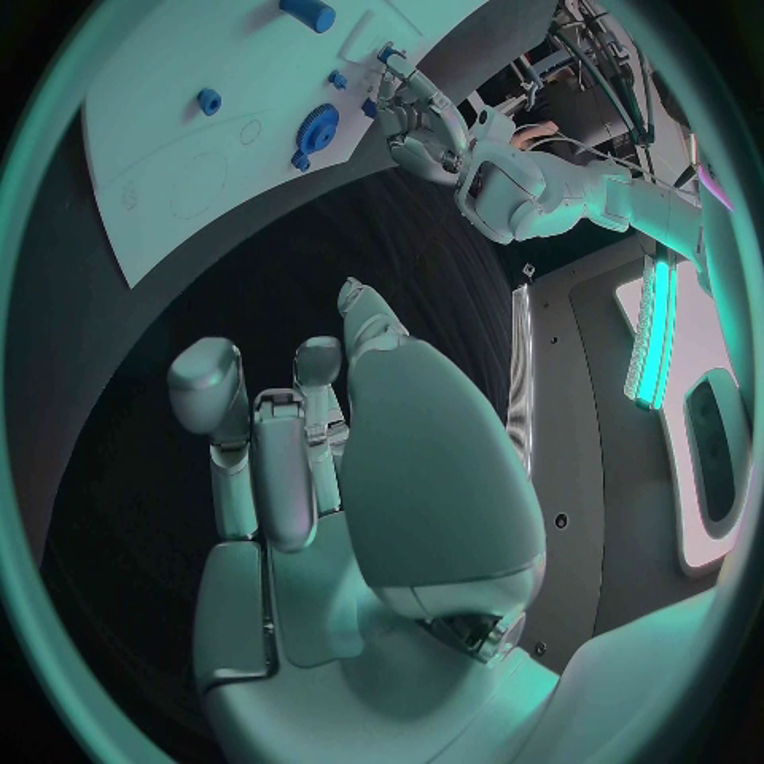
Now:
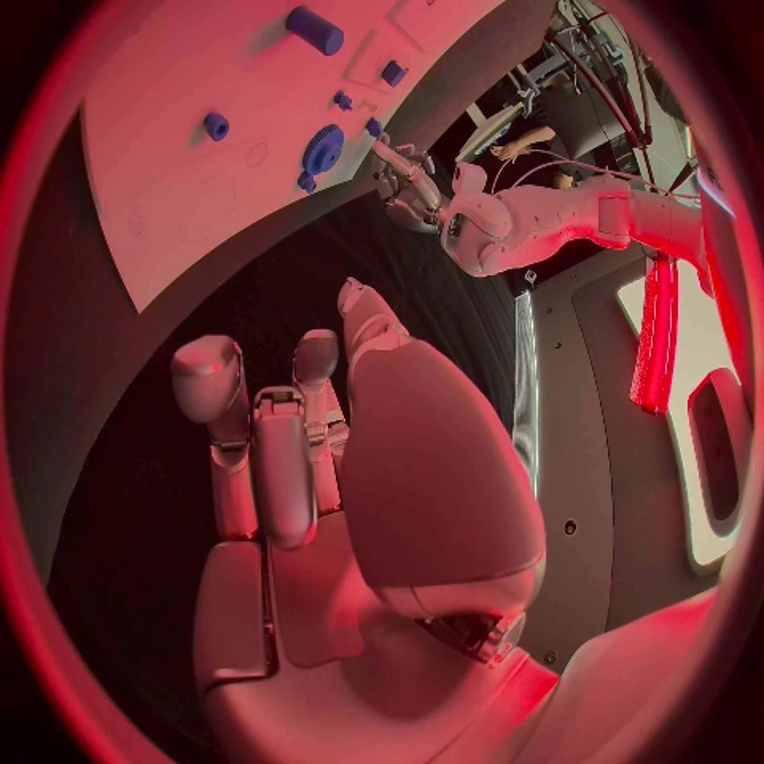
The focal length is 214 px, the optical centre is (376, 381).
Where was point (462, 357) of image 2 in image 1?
[458, 348]
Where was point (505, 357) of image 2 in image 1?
[501, 351]
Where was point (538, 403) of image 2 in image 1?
[533, 399]
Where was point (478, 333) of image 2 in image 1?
[475, 325]
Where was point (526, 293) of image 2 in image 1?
[523, 287]
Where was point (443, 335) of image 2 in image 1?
[439, 324]
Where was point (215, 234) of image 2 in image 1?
[208, 210]
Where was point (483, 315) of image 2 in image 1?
[480, 308]
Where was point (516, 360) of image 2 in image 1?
[512, 355]
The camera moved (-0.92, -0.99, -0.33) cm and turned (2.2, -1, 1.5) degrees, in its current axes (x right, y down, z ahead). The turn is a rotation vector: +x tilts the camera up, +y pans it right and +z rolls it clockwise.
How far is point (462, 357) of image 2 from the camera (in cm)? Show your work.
Match in image 1: (458, 348)
Lens distortion: small
With the camera's turn undone = (458, 348) rotated by (-2.2, 1, -1.5) degrees = (461, 354)
Parallax in y = 354 - 357 = -3 px, too small to triangulate
Depth: about 132.5 cm
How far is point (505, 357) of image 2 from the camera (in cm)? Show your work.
Match in image 1: (501, 351)
Lens distortion: too large to triangulate
Depth: about 202.2 cm
